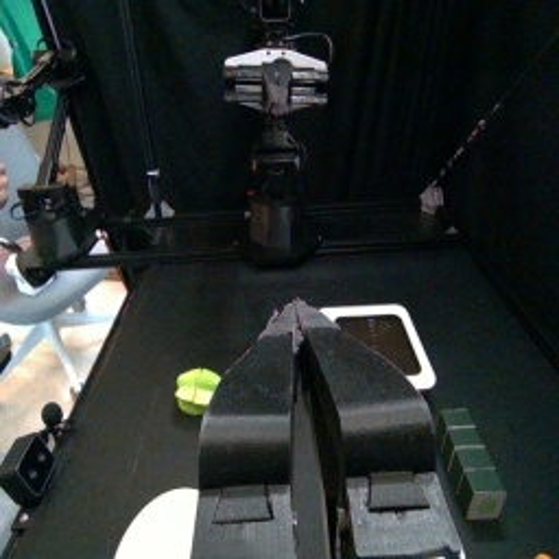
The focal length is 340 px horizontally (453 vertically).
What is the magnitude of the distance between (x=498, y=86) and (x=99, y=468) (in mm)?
857

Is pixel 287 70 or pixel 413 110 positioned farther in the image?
pixel 413 110

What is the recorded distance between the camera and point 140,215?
94.4 centimetres

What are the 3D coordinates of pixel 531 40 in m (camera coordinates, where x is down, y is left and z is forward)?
(-0.312, -0.438, 0.595)

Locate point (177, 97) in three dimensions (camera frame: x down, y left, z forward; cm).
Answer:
(-33.7, 25.7, 84.9)

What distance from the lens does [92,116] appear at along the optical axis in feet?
2.826

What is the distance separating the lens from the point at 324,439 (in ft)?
0.358

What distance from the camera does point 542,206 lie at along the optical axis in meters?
0.577

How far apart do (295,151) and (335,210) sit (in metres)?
0.248

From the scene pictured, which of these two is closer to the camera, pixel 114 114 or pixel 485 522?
pixel 485 522

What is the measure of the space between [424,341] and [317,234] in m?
0.320

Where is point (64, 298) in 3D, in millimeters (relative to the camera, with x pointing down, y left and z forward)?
(48, 681, 1068)

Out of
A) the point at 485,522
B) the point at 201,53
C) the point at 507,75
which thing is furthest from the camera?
the point at 201,53

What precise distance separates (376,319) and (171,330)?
1.205ft

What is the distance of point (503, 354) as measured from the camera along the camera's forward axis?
0.565 meters

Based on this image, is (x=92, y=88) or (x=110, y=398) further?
(x=92, y=88)

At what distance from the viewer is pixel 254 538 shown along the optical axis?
0.211 ft

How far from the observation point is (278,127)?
28.23 inches

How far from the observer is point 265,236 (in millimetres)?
772

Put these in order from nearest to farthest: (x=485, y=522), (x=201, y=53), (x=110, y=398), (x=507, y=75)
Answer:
1. (x=485, y=522)
2. (x=110, y=398)
3. (x=507, y=75)
4. (x=201, y=53)

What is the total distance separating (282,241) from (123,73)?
19.51 inches

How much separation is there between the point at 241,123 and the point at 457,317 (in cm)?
60.4

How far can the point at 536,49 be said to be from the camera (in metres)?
0.583
